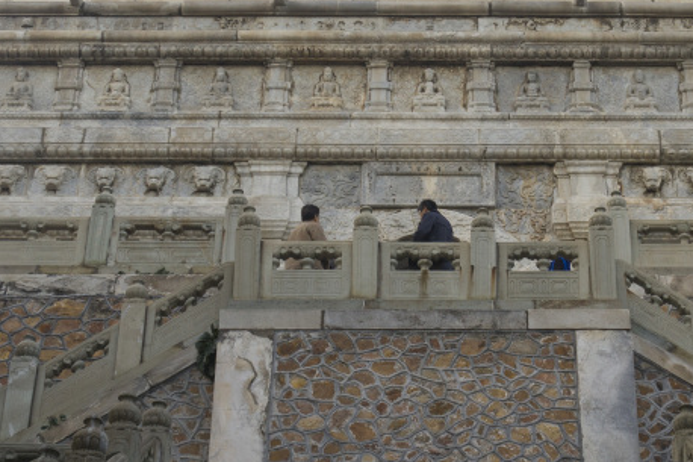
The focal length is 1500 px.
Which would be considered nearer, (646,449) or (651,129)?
(646,449)

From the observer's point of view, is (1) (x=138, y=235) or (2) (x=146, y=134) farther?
(2) (x=146, y=134)

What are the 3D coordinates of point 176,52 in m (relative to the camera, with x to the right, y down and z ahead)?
(-2.80, -2.94, 25.02)

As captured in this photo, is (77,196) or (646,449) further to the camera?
(77,196)

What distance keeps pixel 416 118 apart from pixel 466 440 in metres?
11.2

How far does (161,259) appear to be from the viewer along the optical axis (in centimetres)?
1839

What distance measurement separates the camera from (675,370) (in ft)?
45.8

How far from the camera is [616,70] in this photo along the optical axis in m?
24.8

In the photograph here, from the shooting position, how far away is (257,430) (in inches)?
530

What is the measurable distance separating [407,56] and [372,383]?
1184 cm

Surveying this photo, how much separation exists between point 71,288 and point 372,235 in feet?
14.7

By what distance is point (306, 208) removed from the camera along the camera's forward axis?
1582cm

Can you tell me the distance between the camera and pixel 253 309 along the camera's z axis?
1443 centimetres

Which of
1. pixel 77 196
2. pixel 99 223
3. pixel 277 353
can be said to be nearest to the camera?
pixel 277 353

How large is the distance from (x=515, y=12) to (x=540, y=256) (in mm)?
11016

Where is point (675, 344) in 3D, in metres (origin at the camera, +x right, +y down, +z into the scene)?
(3.14, 1.09, 14.22)

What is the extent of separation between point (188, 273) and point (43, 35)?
338 inches

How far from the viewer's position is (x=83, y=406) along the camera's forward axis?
1394 centimetres

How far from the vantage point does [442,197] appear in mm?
22871

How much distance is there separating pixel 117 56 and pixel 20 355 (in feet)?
37.9

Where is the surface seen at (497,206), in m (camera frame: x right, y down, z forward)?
(2.29, -0.37, 22.77)

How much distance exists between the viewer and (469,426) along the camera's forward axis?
44.3 ft

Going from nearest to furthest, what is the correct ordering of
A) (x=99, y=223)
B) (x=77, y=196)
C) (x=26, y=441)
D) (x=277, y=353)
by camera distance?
(x=26, y=441) → (x=277, y=353) → (x=99, y=223) → (x=77, y=196)
